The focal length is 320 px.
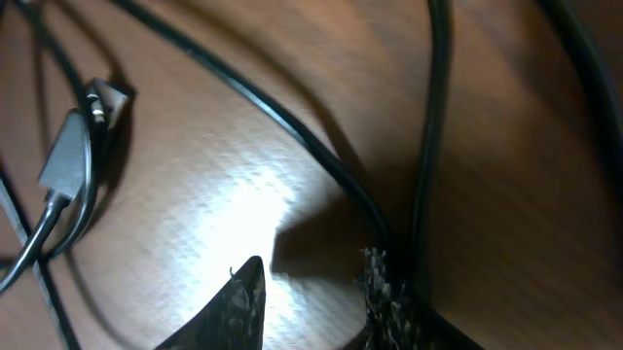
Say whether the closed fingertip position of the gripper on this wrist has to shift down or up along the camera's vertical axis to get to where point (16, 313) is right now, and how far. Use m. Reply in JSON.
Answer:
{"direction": "down", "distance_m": 0.024}

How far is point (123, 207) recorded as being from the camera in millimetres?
110

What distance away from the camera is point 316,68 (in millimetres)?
87

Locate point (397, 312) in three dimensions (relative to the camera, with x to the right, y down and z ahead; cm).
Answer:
(1.8, 2.8, 6.4)

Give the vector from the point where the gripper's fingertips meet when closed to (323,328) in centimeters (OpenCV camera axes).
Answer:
(0.5, 1.5, 0.6)

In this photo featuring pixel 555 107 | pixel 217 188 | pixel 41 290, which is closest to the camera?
pixel 555 107

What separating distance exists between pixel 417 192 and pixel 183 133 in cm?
7.3

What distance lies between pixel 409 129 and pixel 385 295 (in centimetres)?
4.3

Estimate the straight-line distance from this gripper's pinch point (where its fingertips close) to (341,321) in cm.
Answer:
1.6

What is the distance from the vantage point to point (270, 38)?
0.088 m

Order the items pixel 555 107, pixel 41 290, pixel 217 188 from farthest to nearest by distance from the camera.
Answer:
1. pixel 41 290
2. pixel 217 188
3. pixel 555 107

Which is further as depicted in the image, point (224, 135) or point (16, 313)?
point (16, 313)

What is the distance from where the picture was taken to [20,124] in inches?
4.47

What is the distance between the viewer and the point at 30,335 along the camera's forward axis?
132 mm

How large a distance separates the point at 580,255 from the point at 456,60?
0.197ft

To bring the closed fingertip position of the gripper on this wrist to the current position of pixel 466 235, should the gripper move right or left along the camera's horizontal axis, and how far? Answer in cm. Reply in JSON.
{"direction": "right", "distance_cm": 4.4}

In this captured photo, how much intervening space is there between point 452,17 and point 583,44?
30mm

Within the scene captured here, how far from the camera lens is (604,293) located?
0.082m

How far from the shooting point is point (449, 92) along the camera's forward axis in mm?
81

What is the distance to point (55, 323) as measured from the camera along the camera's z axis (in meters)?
0.127

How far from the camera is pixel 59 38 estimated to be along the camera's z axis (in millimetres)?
103

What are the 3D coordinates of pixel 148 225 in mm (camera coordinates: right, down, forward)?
(-55, 18, 109)

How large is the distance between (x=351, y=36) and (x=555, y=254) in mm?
79

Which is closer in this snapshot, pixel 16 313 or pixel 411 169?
pixel 411 169

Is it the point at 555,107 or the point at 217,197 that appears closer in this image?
the point at 555,107

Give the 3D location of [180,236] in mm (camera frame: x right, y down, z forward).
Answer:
(-43, 21, 107)
